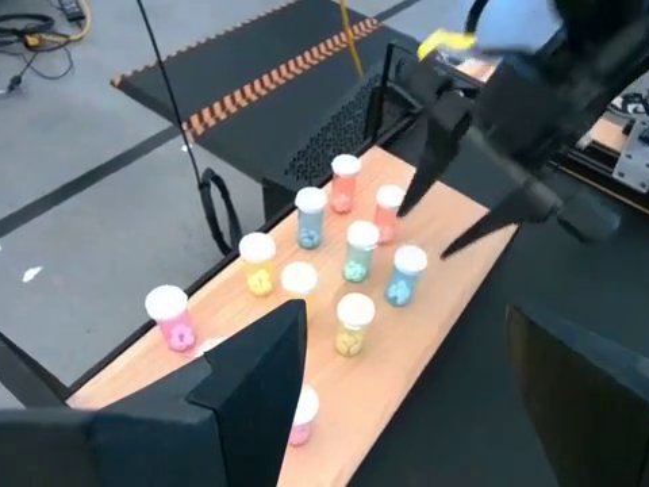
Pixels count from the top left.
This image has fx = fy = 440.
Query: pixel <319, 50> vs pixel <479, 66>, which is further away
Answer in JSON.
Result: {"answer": "pixel <319, 50>"}
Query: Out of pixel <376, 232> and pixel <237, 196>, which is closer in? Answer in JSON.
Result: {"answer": "pixel <376, 232>"}
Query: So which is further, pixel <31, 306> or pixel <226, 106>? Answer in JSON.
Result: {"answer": "pixel <226, 106>"}
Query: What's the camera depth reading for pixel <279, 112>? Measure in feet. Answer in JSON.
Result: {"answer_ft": 6.7}
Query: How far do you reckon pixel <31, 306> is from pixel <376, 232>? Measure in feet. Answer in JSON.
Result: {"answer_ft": 4.5}
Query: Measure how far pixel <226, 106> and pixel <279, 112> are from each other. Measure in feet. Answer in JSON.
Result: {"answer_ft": 0.8}
